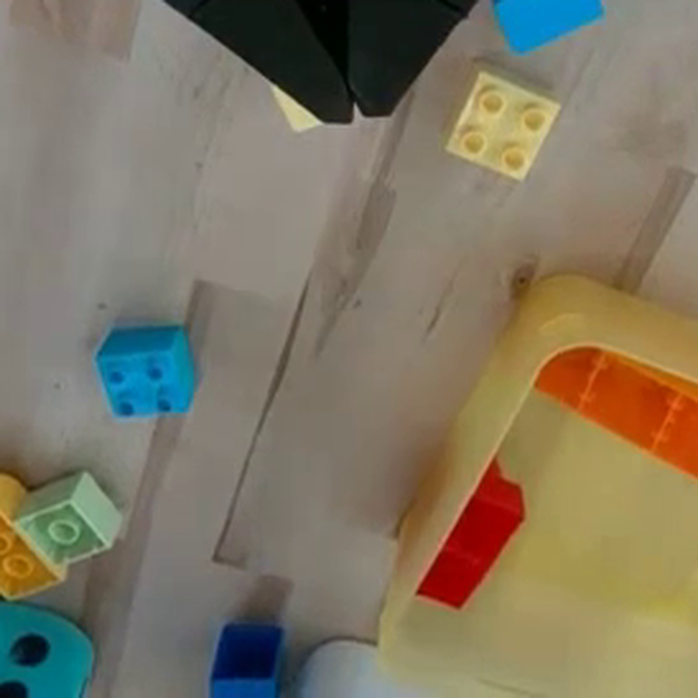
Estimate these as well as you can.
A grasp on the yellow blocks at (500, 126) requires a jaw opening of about 3 cm.
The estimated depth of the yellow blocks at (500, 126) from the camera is 30 cm.
